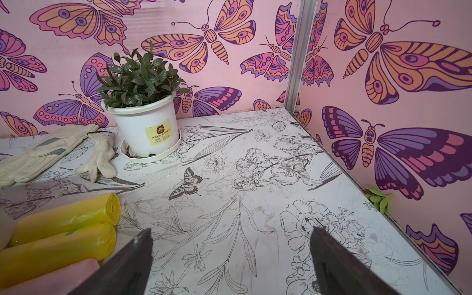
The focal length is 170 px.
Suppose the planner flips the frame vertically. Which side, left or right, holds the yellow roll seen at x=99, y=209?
left
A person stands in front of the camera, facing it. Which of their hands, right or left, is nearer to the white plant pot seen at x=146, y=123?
right
